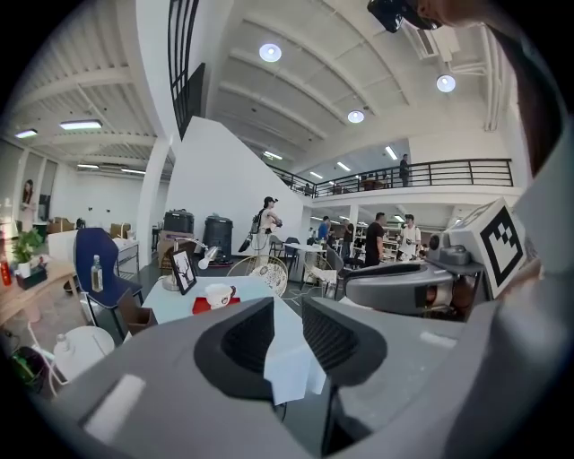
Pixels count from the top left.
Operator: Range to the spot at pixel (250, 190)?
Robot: It's roughly 349 cm from the lens.
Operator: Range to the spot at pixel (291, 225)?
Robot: 430 cm from the camera.
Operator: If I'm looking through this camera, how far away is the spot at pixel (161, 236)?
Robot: 186 cm.
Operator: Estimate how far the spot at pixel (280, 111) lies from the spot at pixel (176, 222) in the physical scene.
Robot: Approximately 483 cm.
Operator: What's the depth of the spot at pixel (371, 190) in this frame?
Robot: About 394 cm.
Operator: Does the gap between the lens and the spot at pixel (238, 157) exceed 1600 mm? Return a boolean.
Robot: True
